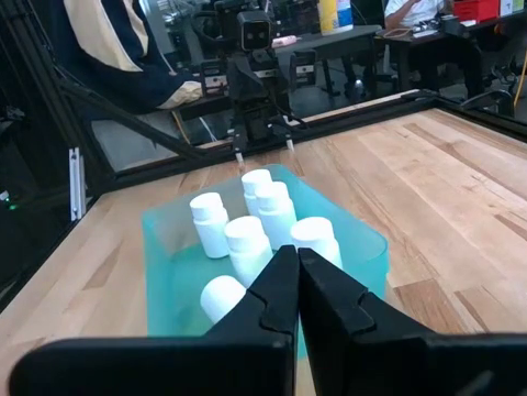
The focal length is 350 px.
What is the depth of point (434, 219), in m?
0.387
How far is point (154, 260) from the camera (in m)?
0.355
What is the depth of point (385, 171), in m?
0.527
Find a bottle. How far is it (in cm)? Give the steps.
Position in the image: (211, 219)
Opposite edges: (202, 195), (224, 256)
Span in the image = √((224 - 202)² + (256 - 195)²) = 65 px
True span ≈ 7.7 cm
Depth = focal length · true span / span in the image = 350 · 7.7 / 65 = 41.5 cm
